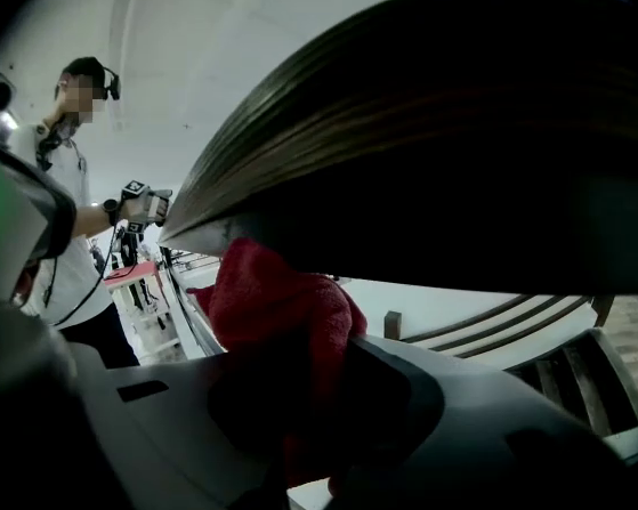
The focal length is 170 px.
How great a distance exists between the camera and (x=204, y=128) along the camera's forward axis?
2.847 meters

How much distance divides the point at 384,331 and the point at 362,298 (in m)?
0.458

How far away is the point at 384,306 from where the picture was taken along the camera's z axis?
5.988 ft

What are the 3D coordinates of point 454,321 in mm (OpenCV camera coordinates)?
(1273, 641, 1317)

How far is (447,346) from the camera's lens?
137.1 cm

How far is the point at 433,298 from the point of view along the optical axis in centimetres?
144.4

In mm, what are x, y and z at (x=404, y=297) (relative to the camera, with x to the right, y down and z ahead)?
(879, 443, 1647)

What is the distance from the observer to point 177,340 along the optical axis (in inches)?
54.49

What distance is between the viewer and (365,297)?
6.447 feet

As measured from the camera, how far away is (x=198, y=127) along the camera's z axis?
8.966 feet

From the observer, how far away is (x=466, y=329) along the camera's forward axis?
48.56 inches

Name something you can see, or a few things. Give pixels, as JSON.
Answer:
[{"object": "rail", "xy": [495, 326]}, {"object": "red cloth", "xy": [283, 302]}]

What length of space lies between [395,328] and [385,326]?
0.362ft
